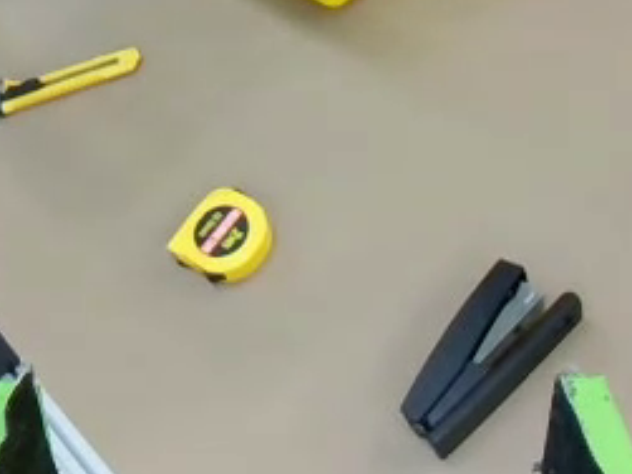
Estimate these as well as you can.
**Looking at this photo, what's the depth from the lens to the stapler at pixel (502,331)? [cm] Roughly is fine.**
Roughly 51 centimetres.

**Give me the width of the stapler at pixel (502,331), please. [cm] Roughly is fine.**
Roughly 5 centimetres.

